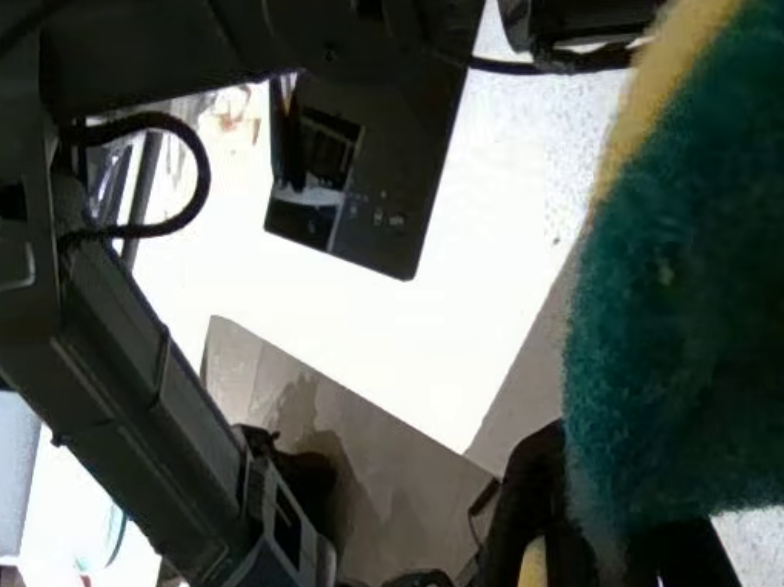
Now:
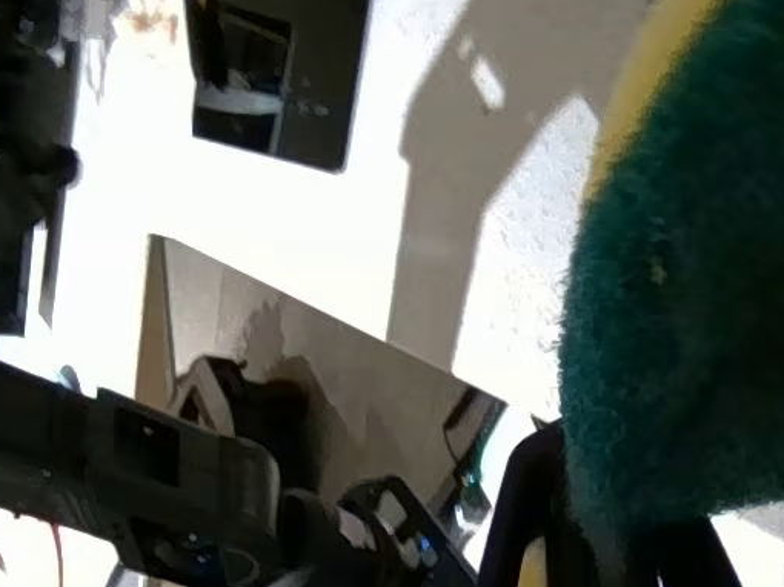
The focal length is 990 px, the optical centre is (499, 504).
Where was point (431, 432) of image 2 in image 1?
[456, 516]
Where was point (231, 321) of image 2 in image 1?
[265, 392]
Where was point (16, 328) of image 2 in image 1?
hidden
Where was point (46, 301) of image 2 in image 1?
hidden
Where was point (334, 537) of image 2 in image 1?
out of view
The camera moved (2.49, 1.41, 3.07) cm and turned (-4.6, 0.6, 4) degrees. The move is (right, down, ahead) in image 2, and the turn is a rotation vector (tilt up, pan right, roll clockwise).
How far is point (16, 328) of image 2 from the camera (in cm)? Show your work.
Match in image 1: hidden, so can't triangulate
Depth ≈ 137.4 cm
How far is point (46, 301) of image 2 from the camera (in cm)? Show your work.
Match in image 1: hidden, so can't triangulate
Depth ≈ 134.2 cm
